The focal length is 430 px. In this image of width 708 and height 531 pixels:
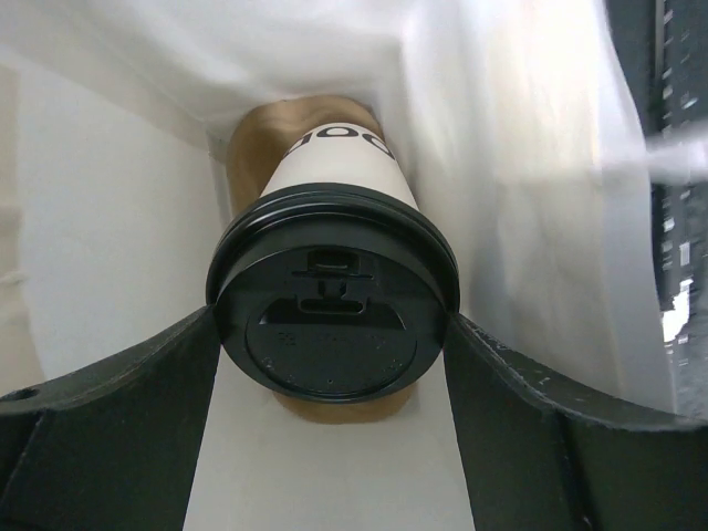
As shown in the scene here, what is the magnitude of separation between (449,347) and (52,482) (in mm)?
107

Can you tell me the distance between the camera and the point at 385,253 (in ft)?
0.408

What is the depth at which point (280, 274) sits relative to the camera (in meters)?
0.128

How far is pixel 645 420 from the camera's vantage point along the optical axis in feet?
0.195

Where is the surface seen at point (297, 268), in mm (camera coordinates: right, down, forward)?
(-16, 0, 127)

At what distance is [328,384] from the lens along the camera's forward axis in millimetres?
159

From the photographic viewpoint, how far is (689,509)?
4.5 centimetres

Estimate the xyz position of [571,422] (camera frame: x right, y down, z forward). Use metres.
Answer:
(0.032, 0.022, 0.063)

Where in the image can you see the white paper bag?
(531,166)

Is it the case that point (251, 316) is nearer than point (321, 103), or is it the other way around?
point (251, 316)

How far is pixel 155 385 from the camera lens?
9.4 cm

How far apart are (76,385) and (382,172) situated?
0.121 m

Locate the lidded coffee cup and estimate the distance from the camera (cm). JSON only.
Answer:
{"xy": [334, 183], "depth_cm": 13.1}

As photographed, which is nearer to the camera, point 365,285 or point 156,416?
point 156,416

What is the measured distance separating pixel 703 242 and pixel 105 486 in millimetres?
310

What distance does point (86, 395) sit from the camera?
7.5cm

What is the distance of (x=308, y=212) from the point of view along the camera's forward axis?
12.8cm

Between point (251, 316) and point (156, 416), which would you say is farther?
point (251, 316)

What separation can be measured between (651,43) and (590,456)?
0.288m
